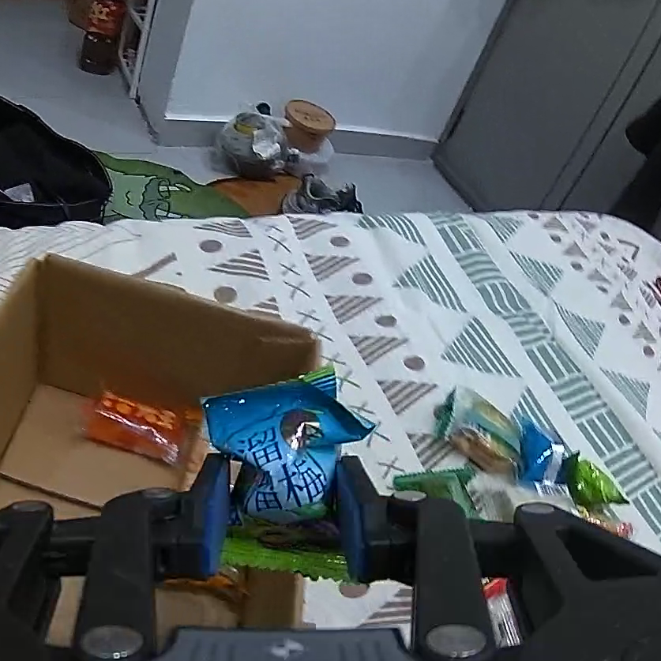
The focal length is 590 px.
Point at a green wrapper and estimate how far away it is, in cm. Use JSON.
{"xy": [283, 557], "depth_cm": 13.5}
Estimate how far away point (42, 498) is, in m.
0.280
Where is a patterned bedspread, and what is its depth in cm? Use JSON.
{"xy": [568, 317], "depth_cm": 55.0}
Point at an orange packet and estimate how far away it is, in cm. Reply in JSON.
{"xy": [133, 427], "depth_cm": 30.7}
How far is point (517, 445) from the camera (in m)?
0.381
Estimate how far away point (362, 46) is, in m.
1.432
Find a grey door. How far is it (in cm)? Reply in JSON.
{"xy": [607, 64], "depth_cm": 123.1}
